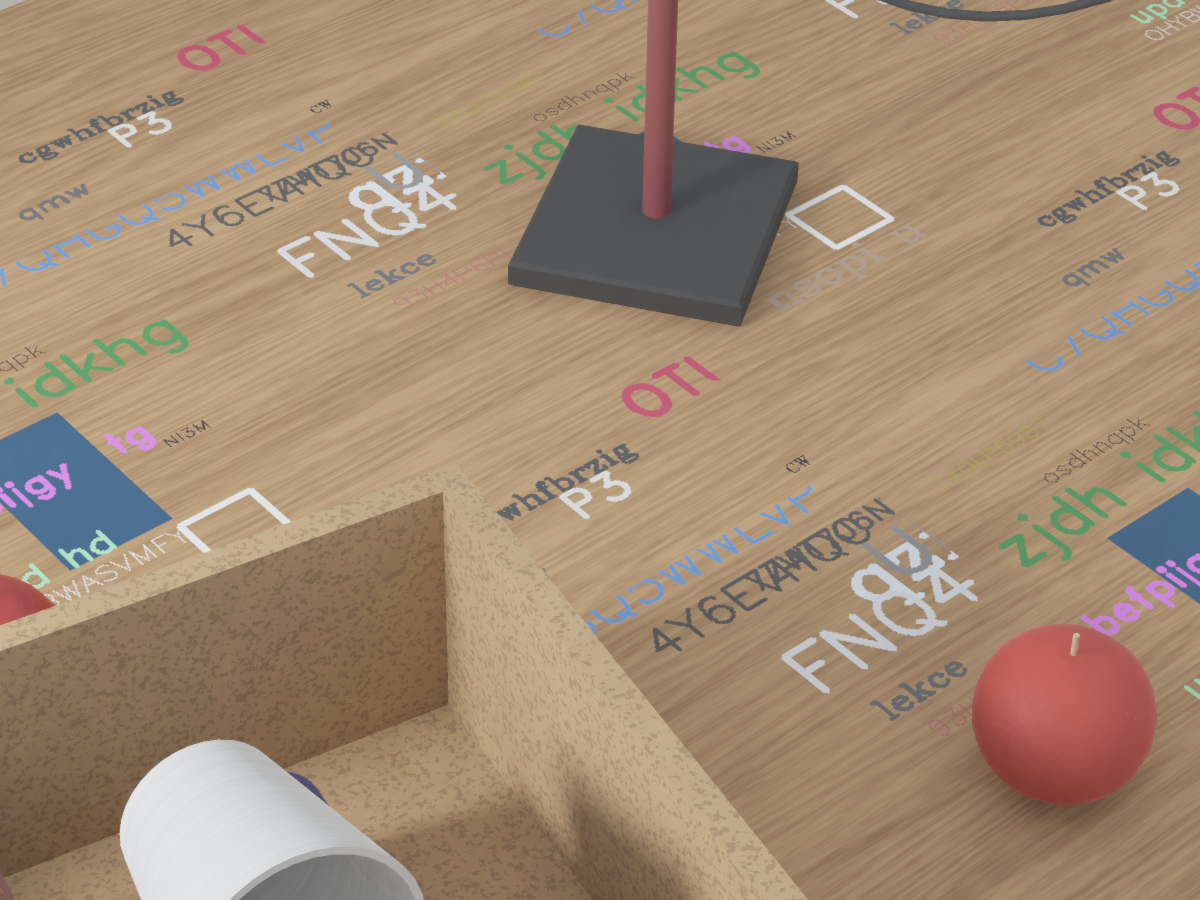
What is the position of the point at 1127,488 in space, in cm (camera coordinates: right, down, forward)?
(23.6, 1.7, 138.0)

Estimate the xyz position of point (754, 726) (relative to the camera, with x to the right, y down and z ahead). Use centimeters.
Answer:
(6.3, 11.3, 126.6)

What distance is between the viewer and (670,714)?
1.270m

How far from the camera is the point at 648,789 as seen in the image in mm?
1100

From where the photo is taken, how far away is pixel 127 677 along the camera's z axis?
116.4cm

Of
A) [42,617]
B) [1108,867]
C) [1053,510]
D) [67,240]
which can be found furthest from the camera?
[67,240]

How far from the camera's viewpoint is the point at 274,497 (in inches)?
53.86

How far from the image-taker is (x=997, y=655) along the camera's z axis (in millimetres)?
1222

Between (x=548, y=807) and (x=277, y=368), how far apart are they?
32.2 centimetres

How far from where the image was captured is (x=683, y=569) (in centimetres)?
133.6

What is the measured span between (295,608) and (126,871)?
0.402 ft

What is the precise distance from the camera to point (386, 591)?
1.209 meters

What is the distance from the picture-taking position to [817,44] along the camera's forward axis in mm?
1648

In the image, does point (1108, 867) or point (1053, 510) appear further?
point (1053, 510)

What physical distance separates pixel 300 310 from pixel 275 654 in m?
0.309

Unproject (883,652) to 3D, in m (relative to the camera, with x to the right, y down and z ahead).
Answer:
(0.119, 0.085, 1.299)

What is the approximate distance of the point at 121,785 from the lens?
3.927 feet

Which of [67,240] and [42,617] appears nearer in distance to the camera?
[42,617]

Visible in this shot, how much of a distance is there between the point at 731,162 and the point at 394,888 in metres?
0.583

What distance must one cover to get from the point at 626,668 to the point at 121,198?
41.1cm

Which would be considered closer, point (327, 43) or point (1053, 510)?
point (1053, 510)

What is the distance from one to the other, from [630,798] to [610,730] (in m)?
0.026

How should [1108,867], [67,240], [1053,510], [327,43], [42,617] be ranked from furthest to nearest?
[327,43]
[67,240]
[1053,510]
[1108,867]
[42,617]
